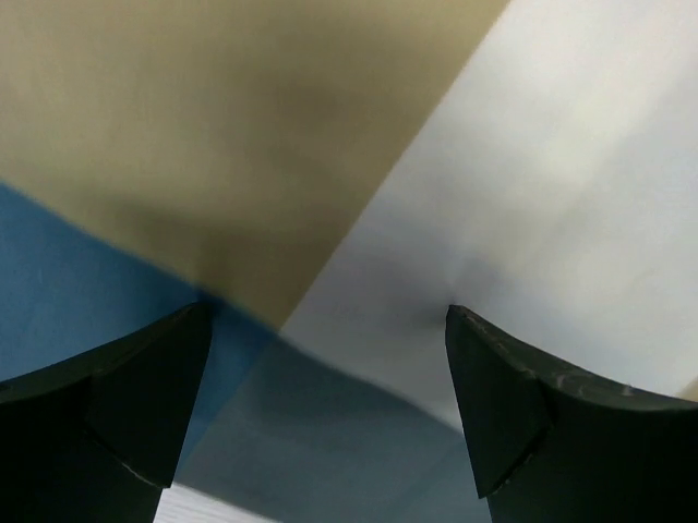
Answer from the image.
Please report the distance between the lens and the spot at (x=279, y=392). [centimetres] around 16.5 cm
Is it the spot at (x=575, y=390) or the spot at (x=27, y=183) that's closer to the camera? the spot at (x=575, y=390)
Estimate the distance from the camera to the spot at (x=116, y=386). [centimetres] around 8.9 cm
